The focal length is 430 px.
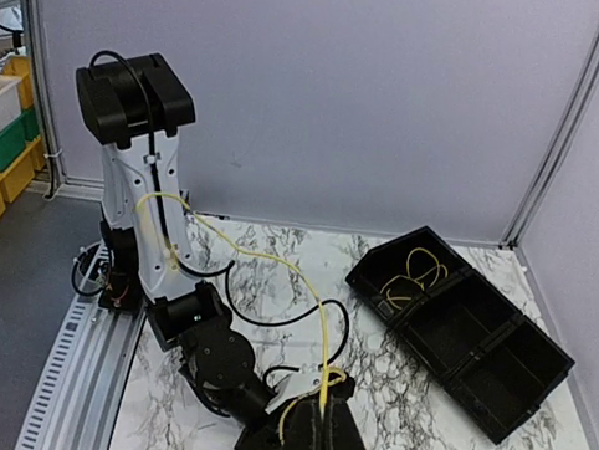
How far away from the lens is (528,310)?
28.88 inches

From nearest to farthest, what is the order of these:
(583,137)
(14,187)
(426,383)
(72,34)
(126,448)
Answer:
(126,448) < (426,383) < (72,34) < (583,137) < (14,187)

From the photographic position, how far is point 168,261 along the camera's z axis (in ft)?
1.375

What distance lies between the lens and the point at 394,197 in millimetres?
862

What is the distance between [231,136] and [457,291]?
0.493m

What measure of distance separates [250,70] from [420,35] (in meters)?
0.296

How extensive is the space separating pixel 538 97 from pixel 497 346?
474 mm

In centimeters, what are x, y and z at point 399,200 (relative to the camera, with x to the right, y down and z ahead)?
(20.7, -4.9, 87.0)

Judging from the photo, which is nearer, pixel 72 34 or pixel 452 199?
pixel 72 34

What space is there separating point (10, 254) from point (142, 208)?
489 mm

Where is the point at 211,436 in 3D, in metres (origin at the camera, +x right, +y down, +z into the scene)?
(-0.115, 0.274, 0.503)

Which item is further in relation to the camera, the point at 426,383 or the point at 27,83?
the point at 27,83

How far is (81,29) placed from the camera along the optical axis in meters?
0.638

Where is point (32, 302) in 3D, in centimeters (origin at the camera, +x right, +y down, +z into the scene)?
(-43.8, 13.2, 60.6)

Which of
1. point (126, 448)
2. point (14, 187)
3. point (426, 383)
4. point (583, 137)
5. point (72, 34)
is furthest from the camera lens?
point (14, 187)

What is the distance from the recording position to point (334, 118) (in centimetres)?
75.5

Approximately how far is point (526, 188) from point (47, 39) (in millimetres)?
1016

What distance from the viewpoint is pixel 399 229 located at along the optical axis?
0.917 metres

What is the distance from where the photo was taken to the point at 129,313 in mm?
630

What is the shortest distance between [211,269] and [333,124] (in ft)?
1.102

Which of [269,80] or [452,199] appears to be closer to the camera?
[269,80]

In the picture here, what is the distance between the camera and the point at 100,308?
0.625 metres

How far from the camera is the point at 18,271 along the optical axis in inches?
25.40
